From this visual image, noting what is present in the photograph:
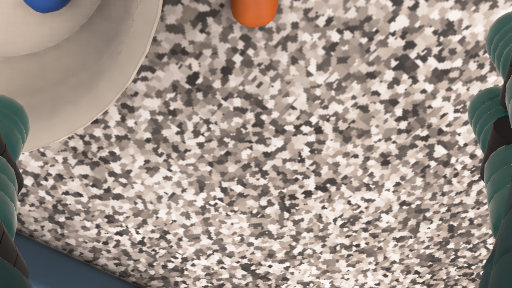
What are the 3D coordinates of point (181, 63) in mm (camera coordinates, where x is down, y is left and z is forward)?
(-42, 39, 228)

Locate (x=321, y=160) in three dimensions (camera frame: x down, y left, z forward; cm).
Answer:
(1.0, -4.1, 26.7)

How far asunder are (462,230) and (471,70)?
128 millimetres

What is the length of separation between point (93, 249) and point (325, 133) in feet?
0.601

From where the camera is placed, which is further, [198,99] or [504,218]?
[198,99]

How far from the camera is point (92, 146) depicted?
10.08 inches

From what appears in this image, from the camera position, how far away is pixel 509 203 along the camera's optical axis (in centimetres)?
6.6

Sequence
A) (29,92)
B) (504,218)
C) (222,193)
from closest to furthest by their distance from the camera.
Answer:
(504,218)
(29,92)
(222,193)

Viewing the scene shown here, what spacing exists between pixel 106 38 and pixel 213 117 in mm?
74

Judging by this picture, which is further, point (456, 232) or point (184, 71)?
point (456, 232)

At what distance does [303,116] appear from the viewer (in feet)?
0.816

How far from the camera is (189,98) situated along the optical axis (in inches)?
9.44

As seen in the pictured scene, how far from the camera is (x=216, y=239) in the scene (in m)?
0.304

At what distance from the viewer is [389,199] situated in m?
0.288

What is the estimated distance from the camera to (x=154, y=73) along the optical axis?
23.0cm

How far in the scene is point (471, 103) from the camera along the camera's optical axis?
0.131 meters

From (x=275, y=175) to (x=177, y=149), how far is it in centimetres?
6.3

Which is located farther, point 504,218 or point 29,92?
point 29,92

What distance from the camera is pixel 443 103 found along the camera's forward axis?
9.71 inches

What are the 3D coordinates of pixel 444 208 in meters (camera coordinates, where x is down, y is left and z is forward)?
(0.044, -0.128, 0.294)

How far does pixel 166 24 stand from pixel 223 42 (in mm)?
30

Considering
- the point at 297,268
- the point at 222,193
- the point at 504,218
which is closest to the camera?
the point at 504,218

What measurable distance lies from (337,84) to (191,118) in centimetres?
8.4
